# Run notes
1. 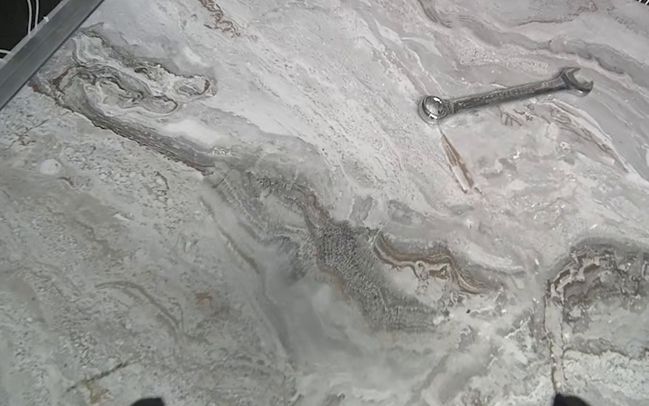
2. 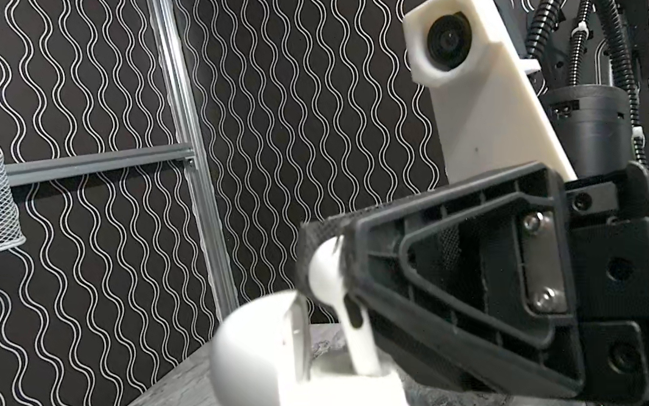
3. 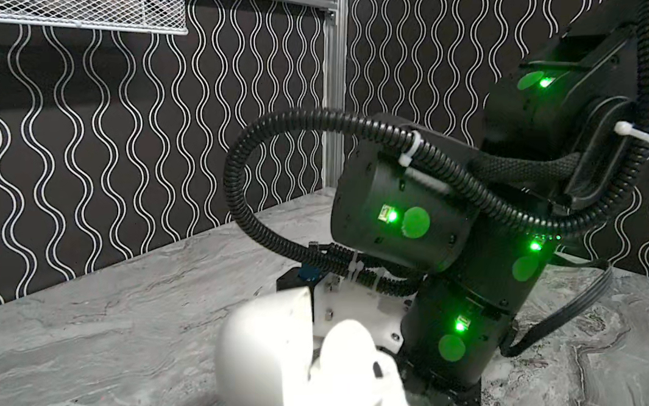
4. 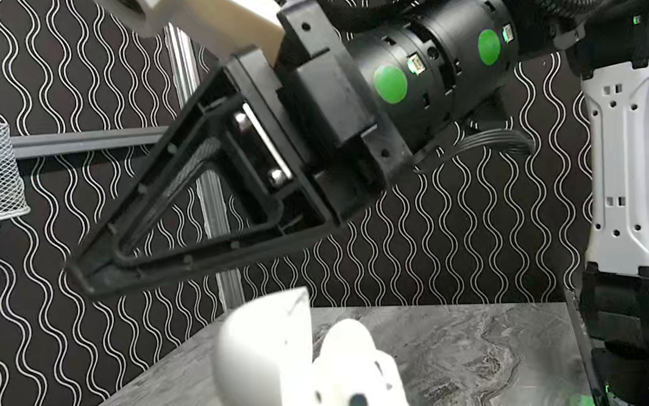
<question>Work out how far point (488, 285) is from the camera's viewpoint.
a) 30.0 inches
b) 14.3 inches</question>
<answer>a)</answer>
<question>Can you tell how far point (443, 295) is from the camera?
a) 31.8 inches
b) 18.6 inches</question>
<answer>a)</answer>
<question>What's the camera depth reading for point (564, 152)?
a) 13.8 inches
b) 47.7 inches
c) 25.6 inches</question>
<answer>c)</answer>
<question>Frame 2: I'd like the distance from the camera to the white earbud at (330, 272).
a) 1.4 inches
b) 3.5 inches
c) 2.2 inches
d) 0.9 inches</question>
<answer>b)</answer>
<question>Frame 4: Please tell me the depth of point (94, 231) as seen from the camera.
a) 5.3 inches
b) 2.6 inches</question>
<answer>a)</answer>
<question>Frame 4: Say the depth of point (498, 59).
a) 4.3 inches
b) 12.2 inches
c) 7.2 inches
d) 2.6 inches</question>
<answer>c)</answer>
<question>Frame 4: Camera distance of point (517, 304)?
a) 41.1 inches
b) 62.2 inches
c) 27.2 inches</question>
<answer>c)</answer>
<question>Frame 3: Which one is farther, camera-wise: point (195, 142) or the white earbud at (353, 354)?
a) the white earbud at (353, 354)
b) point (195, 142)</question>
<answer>b)</answer>
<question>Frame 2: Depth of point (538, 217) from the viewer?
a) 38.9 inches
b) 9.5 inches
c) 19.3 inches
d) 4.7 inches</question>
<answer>d)</answer>
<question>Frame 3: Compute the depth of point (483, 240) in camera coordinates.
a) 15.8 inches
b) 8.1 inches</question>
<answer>b)</answer>
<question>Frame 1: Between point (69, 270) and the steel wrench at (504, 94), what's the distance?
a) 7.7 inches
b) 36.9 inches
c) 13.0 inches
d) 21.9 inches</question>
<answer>c)</answer>
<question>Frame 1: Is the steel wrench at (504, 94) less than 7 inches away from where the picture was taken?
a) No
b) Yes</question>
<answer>a)</answer>
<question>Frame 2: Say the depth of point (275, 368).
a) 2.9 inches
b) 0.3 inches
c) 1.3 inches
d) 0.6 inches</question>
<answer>a)</answer>
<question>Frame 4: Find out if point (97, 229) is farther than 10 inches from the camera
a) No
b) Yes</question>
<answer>a)</answer>
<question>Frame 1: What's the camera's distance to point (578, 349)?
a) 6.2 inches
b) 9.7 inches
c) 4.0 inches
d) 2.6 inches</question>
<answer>b)</answer>
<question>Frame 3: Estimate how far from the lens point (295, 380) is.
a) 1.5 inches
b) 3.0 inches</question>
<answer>b)</answer>
